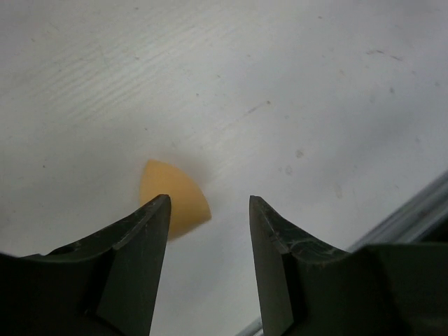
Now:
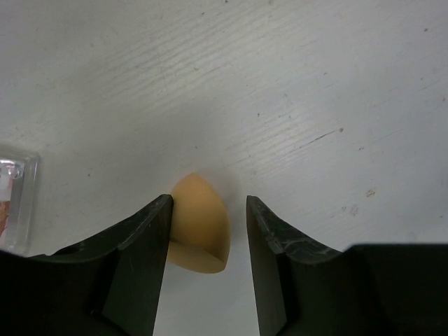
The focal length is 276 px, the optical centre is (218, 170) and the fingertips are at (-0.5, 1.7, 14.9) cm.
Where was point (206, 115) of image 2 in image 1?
[151, 98]
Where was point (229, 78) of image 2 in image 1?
[168, 64]
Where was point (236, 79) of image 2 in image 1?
[174, 65]
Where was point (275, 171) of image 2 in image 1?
[219, 144]
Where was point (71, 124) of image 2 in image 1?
[20, 118]
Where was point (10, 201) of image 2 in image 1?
out of view
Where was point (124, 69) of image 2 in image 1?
[68, 62]
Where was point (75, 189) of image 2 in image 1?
[32, 181]
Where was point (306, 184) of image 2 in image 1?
[247, 152]
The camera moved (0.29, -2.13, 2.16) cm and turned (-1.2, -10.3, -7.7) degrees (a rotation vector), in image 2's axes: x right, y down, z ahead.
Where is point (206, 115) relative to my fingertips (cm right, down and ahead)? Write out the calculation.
Match in image 1: (151, 98)
Lens distortion: small
Corrected for the turn = (151, 98) rotated by (1.2, 10.3, 7.7) degrees = (212, 89)
Shift in y = 89 - 115 = -26 px
Pixels from centre = 89 - 170 = -81 px
Depth = (focal length * move down - pixels from centre * move ahead) / shift = (276 * (-2.13) - (-81) * 2.16) / (-26) = (-587.88 - (-174.96)) / (-26) = -412.92 / (-26) = 15.9 cm
Right of the camera = (x - centre x) * depth / focal length = (206 - 218) * 15.9 / 276 = -0.7 cm
Down from the camera = (y - centre y) * depth / focal length = (115 - 170) * 15.9 / 276 = -3.2 cm
From the fingertips = (right, down, depth) - fingertips = (-0.7, -3.2, 15.9) - (-0.5, 1.7, 14.9) = (-0.2, -4.9, 1.0) cm
Between the fingers? no
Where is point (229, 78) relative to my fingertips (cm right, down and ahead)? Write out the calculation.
Match in image 1: (168, 64)
Lens distortion: small
Corrected for the turn = (168, 64) rotated by (1.2, 10.3, 7.7) degrees = (233, 56)
Shift in y = 56 - 78 = -22 px
Pixels from centre = 56 - 170 = -114 px
Depth = (focal length * move down - pixels from centre * move ahead) / shift = (276 * (-2.13) - (-114) * 2.16) / (-22) = (-587.88 - (-246.24)) / (-22) = -341.64 / (-22) = 15.5 cm
Right of the camera = (x - centre x) * depth / focal length = (229 - 218) * 15.5 / 276 = 0.6 cm
Down from the camera = (y - centre y) * depth / focal length = (78 - 170) * 15.5 / 276 = -5.2 cm
From the fingertips = (right, down, depth) - fingertips = (0.6, -5.2, 15.5) - (-0.5, 1.7, 14.9) = (1.1, -6.9, 0.6) cm
Between the fingers? no
